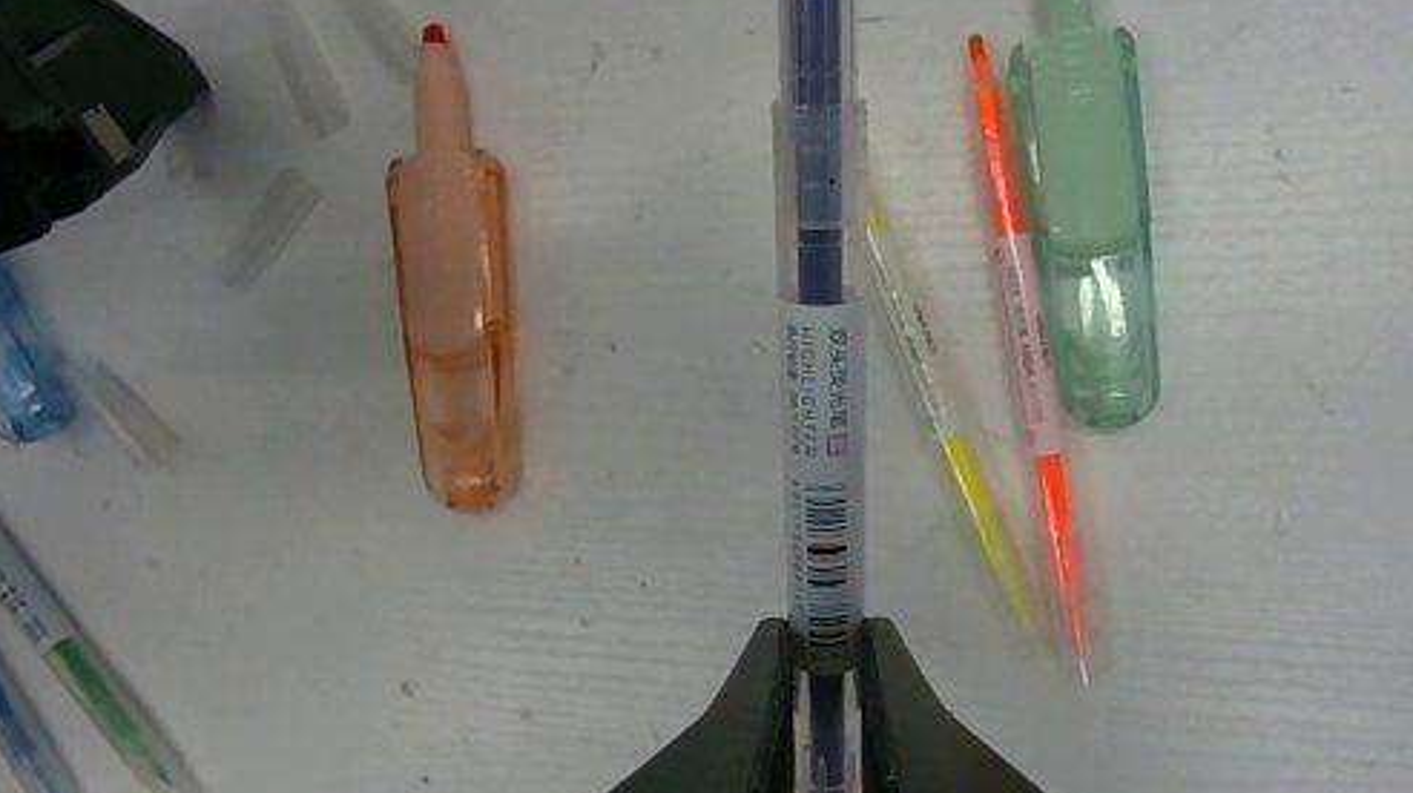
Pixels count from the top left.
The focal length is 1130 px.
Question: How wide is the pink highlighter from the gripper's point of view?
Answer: 25 millimetres

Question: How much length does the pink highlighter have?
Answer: 113 millimetres

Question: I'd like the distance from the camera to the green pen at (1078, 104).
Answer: 237 millimetres

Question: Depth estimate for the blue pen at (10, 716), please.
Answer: 294 millimetres

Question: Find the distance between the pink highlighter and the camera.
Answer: 259 millimetres

